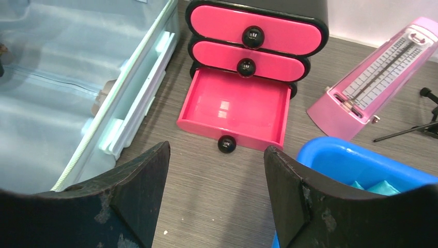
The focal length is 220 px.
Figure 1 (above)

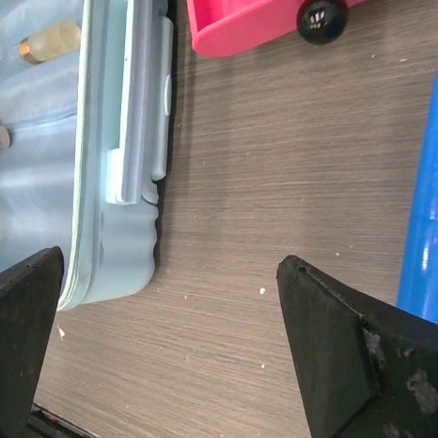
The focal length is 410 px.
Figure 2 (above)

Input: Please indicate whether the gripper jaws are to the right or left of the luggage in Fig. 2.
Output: Right.
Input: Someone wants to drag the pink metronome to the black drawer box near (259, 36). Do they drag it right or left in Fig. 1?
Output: Left.
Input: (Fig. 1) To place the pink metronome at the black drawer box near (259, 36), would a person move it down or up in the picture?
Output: Up.
